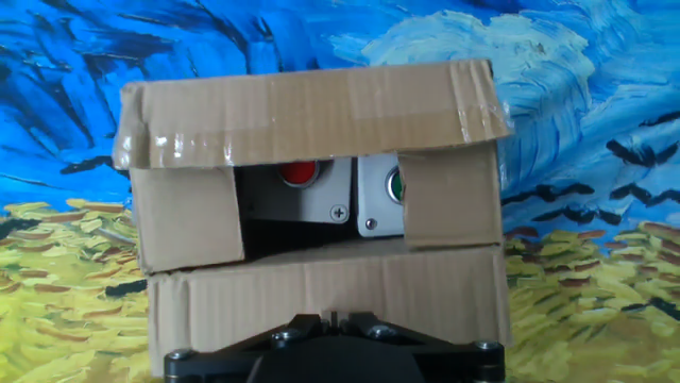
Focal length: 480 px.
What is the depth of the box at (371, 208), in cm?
26.9
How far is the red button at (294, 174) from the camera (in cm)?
32.0
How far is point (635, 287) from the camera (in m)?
0.414
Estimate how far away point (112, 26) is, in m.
0.415
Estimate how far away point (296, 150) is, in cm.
25.8
